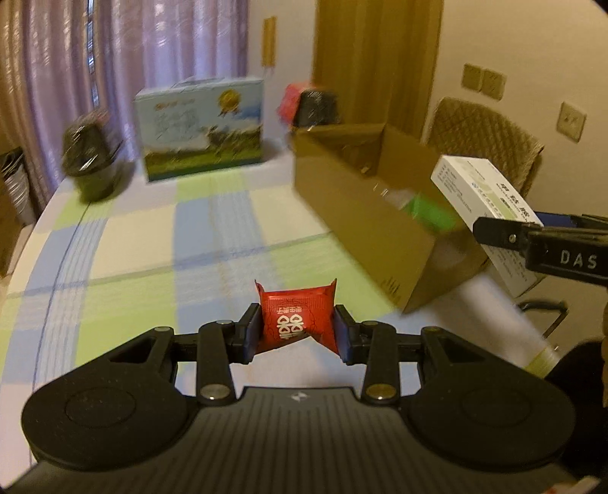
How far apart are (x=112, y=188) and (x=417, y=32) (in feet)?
3.40

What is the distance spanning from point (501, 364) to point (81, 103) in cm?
166.4

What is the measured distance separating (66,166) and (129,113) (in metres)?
1.01

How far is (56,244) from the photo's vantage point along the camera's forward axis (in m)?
0.39

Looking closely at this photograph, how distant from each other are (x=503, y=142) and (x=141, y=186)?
96.9 centimetres

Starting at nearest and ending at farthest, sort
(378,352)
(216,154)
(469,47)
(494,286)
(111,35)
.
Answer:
1. (378,352)
2. (494,286)
3. (216,154)
4. (469,47)
5. (111,35)

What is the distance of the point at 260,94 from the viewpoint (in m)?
0.54

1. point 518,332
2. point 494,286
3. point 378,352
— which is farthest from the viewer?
point 494,286

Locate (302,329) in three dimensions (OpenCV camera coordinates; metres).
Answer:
(0.002, 0.043, 0.135)

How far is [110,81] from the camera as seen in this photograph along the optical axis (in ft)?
3.35

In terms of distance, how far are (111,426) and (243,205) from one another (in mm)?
492

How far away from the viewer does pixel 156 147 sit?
1.720 feet

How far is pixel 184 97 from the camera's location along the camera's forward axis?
48.3 centimetres

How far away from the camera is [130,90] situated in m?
1.11

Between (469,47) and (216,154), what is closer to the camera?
(216,154)

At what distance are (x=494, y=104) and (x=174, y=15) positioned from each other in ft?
4.72

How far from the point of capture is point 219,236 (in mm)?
446

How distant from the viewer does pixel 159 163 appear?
54.9 cm

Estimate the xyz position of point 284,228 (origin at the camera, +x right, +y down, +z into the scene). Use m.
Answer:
(-0.024, -0.024, 0.473)

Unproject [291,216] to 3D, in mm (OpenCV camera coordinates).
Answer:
(-14, -47, 500)

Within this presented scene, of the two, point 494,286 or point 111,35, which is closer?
point 494,286

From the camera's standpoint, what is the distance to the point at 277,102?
3.277 ft

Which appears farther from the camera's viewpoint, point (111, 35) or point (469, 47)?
point (111, 35)
